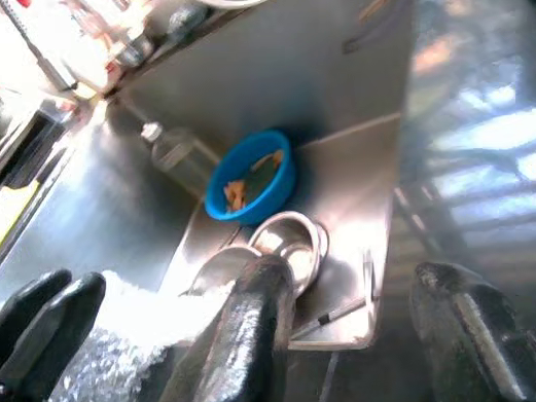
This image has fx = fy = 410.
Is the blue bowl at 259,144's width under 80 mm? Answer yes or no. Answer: no
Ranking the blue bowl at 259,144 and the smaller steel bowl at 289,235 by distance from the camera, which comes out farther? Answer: the blue bowl
